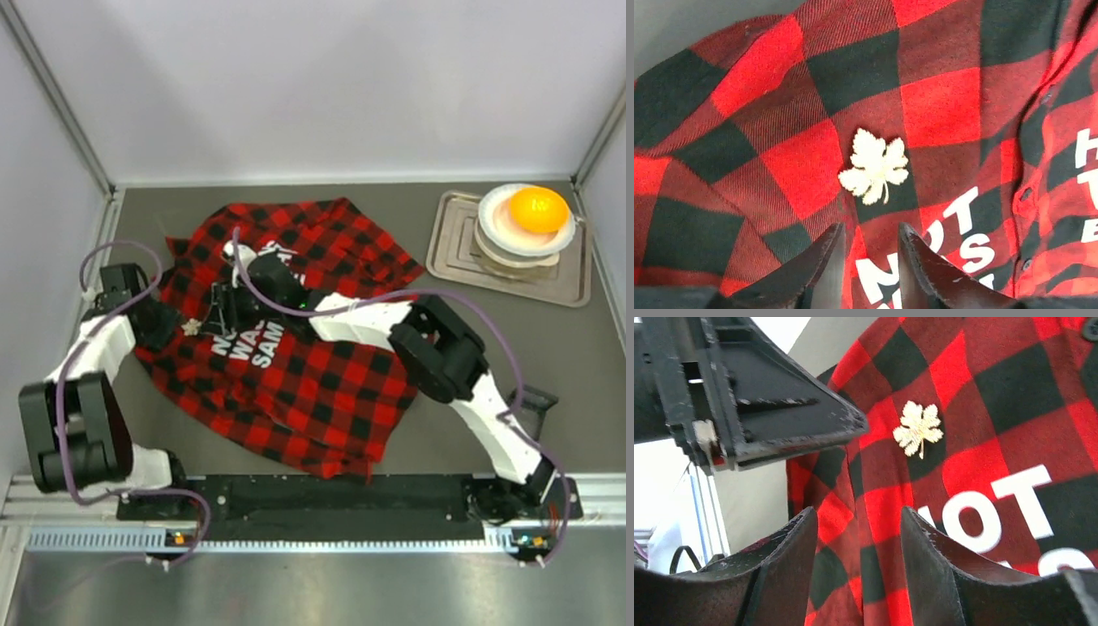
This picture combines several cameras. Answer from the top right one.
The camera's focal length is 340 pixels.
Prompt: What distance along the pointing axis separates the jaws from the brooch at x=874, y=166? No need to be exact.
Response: 0.04 m.

